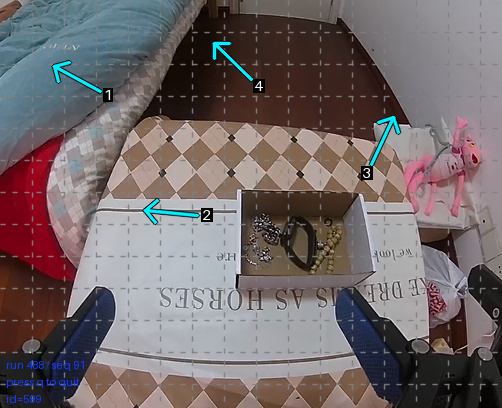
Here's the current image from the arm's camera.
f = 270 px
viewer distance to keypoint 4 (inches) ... 62
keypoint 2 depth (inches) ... 16
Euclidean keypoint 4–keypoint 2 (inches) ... 63
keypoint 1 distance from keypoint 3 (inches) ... 60
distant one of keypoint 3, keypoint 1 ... keypoint 3
